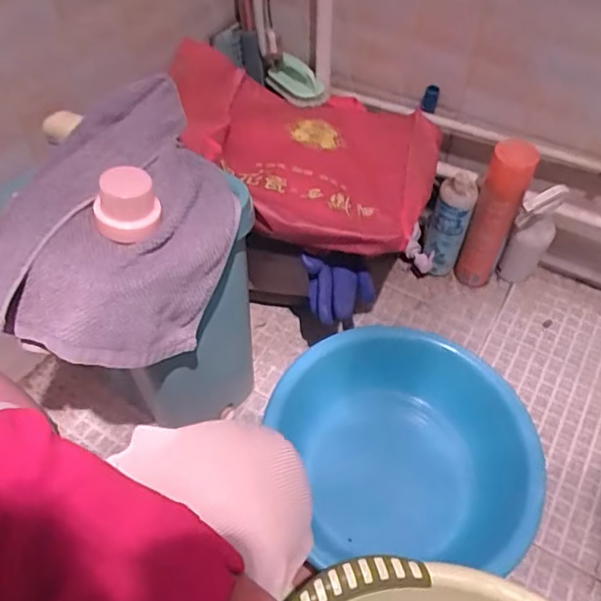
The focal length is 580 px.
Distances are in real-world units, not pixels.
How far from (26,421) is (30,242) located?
0.28m

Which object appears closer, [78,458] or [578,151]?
[78,458]

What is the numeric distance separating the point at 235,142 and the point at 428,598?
2.073ft

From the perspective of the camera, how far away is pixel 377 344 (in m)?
0.79

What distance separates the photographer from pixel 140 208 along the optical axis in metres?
0.52

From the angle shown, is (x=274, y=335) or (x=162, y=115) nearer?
(x=162, y=115)

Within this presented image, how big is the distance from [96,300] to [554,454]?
0.67 metres

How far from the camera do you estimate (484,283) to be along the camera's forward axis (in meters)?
1.01

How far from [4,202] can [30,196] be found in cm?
4.0

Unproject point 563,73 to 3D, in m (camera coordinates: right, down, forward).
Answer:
(0.358, -0.309, 0.784)

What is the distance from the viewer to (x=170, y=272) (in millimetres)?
534

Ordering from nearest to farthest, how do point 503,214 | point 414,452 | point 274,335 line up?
point 414,452 < point 503,214 < point 274,335

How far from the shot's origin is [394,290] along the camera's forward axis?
1.02 m

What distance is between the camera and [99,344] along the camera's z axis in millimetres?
536

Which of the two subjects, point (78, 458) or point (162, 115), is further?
point (162, 115)

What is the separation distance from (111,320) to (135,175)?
5.26 inches

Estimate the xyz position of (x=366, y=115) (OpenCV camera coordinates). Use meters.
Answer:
(0.107, -0.301, 0.937)

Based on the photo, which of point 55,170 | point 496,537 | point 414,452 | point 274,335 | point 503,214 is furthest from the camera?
point 274,335

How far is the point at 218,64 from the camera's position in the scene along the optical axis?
83.3 centimetres

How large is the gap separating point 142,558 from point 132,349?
0.978ft

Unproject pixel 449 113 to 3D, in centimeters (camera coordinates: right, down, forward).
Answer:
(23.8, -29.8, 91.7)

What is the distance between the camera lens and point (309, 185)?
782mm

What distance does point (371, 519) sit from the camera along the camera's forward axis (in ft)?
2.50
